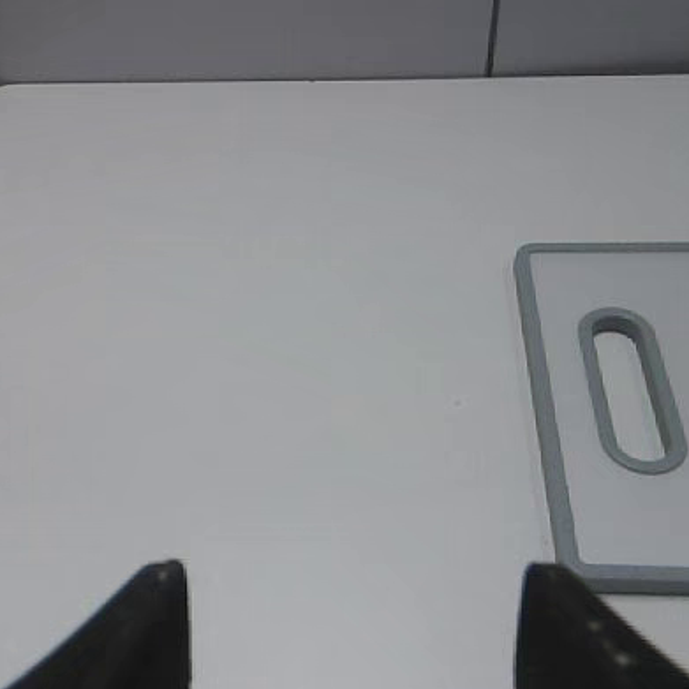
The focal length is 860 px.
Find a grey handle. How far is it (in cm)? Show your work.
Pixel: (622, 321)
Endpoints: (592, 400), (669, 381)
Size in the image = sqrt((669 - 592)**2 + (400 - 381)**2) = 79 px
Real size ~ 4.1 cm
Distance from the camera = focal length * real size / size in the image = 860 * 4.1 / 79 = 44.6 cm
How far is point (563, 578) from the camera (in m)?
0.113
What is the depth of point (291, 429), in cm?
44.4
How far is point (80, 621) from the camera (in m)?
0.378
